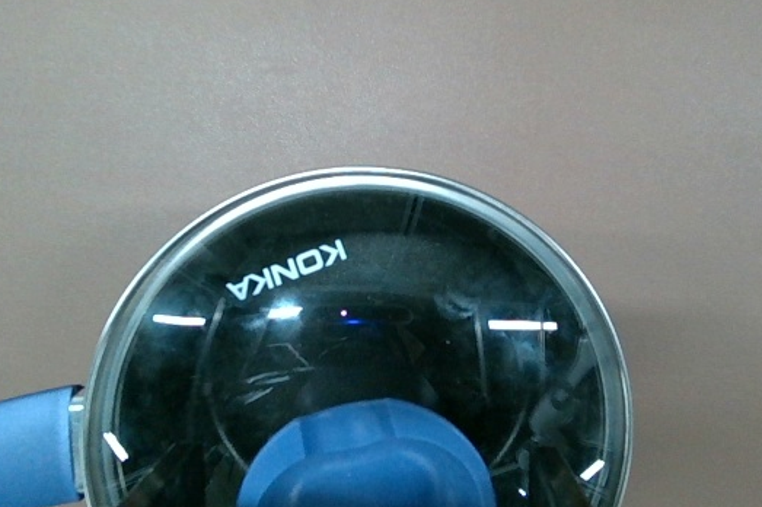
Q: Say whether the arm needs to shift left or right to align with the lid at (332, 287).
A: Should be left.
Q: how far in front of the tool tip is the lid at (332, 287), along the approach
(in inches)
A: 0.3 inches from the fingertips.
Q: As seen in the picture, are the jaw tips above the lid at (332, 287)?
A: No.
